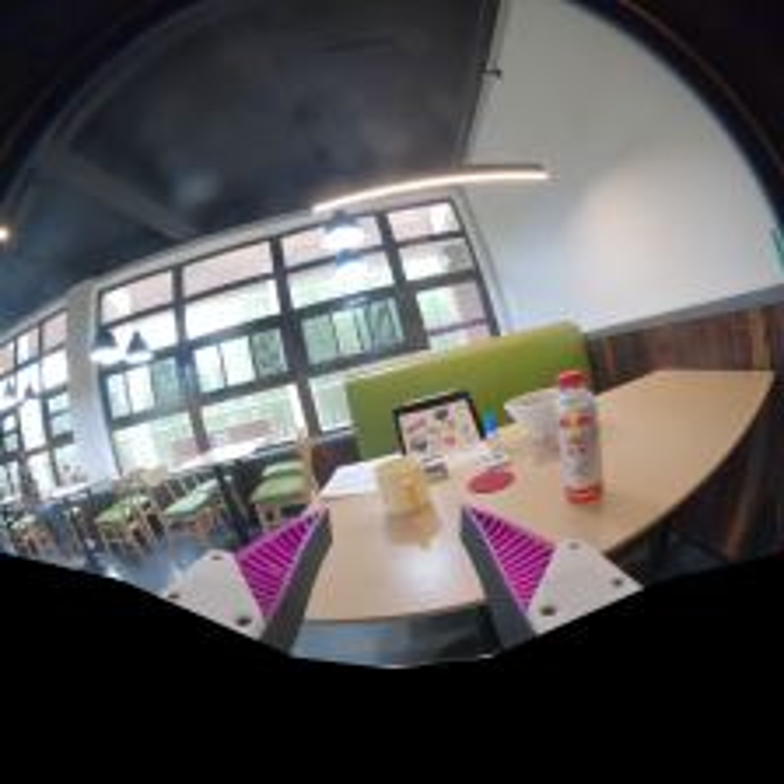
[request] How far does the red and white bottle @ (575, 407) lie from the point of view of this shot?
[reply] 332 mm
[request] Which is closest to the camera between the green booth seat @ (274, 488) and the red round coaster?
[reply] the red round coaster
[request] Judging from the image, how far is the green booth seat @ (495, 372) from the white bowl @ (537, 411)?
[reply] 845 mm
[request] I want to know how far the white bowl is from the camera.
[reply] 637 mm
